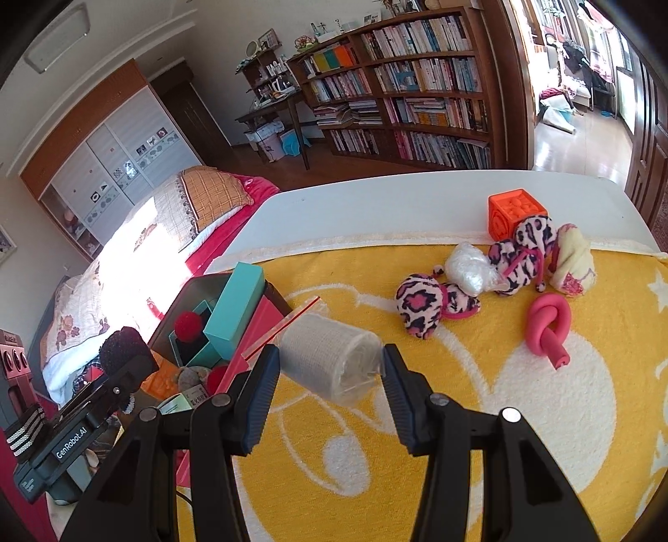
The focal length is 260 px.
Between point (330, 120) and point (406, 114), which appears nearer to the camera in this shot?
point (406, 114)

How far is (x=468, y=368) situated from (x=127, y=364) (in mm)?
270

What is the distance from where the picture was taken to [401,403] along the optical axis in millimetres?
80

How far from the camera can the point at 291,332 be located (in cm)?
11.9

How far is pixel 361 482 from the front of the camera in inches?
6.14

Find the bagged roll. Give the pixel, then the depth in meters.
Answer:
(330,359), 0.101 meters

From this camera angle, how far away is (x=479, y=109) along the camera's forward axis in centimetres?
97.4

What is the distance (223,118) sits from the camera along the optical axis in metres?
3.727

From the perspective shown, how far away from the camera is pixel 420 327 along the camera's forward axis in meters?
0.205

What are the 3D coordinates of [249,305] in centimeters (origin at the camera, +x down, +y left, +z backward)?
(1.9, 7.4, -23.2)

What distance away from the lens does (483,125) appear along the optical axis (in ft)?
3.394

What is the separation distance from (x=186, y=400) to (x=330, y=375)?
0.620 feet

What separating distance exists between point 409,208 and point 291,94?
7.183ft

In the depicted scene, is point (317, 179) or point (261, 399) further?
point (317, 179)

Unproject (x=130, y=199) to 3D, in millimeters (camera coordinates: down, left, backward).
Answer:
(-1239, 2875, -2750)

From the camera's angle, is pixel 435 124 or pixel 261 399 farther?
pixel 435 124

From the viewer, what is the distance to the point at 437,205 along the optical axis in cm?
33.6

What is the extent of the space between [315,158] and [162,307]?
6.663 ft
